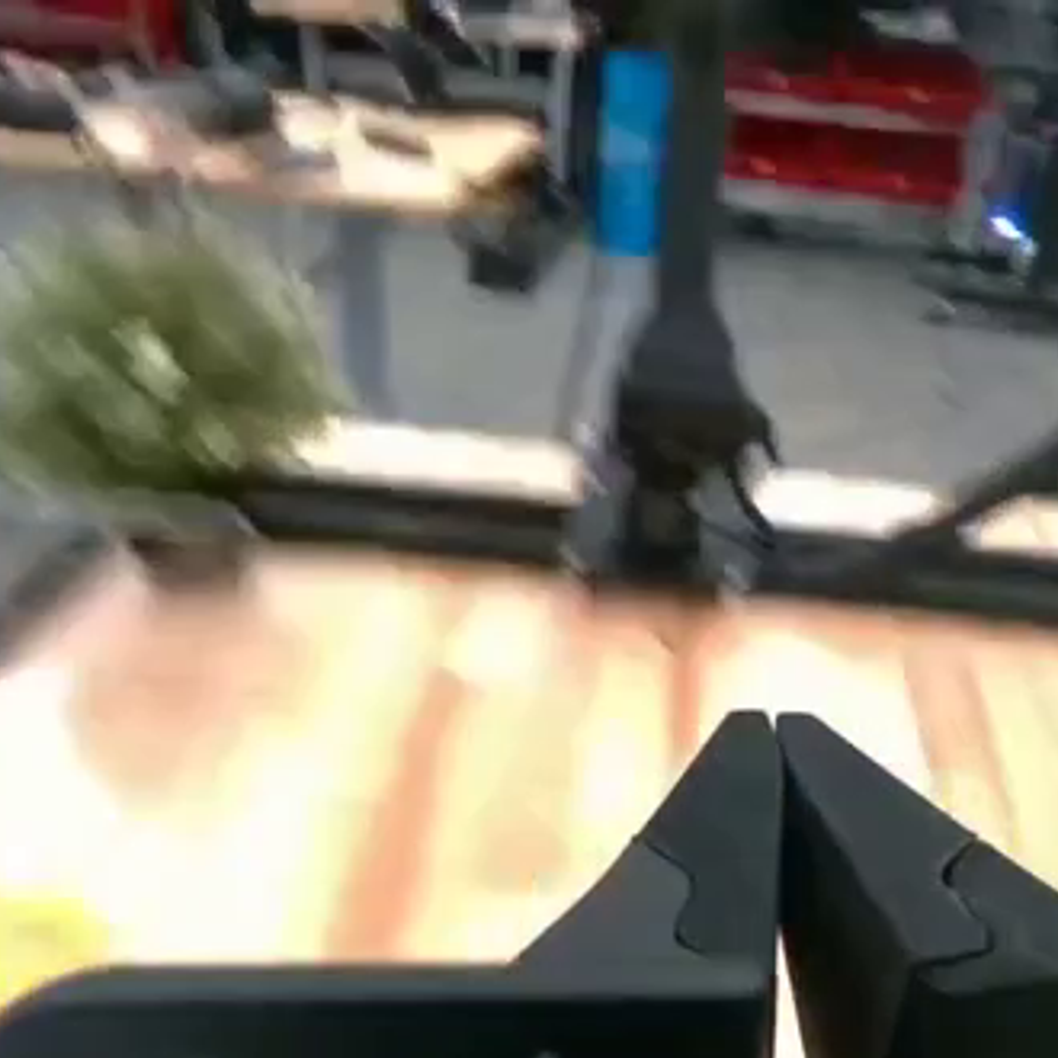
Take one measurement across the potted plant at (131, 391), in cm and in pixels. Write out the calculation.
Real span ≈ 17.4 cm
Edge pixels: (63, 494), (236, 235)
Span in pixels = √((236 - 63)² + (494 - 235)²) = 311 px
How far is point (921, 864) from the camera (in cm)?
7.2
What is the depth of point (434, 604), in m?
0.663
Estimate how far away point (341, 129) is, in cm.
204.3
